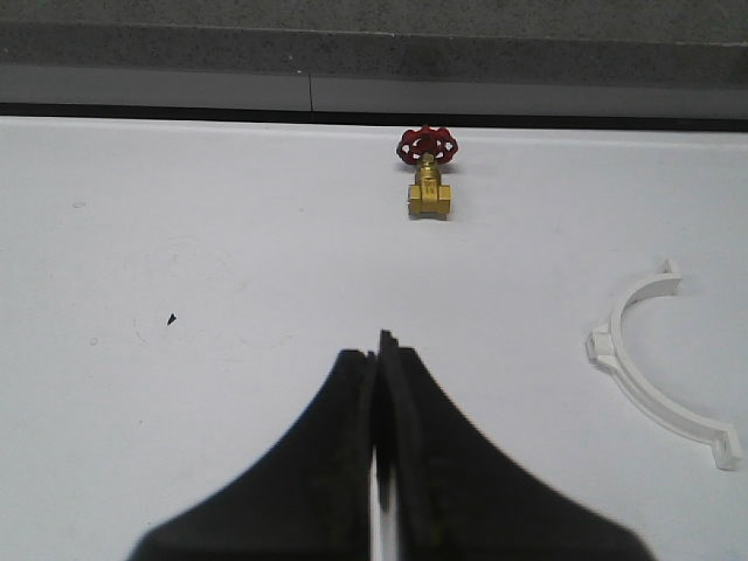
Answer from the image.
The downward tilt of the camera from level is 52°.
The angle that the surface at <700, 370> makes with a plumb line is 90°.
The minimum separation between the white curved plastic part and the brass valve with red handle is 14.2 centimetres.
